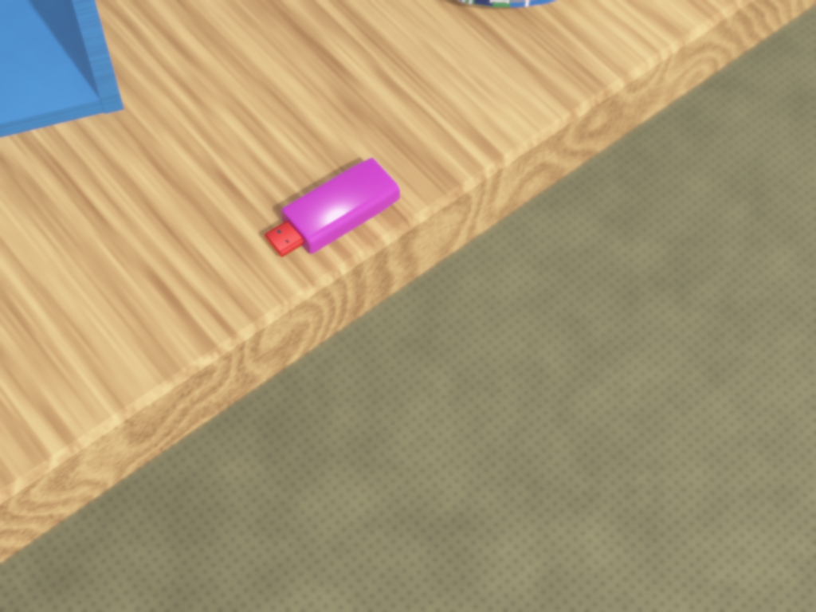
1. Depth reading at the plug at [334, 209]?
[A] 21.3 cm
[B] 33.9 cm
B
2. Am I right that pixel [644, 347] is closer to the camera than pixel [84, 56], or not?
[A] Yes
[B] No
B
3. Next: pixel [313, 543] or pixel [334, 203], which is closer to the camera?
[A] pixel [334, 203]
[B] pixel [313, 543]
A
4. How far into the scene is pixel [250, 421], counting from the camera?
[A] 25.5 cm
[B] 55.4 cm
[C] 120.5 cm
C
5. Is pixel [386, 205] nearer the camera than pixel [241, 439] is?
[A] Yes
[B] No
A
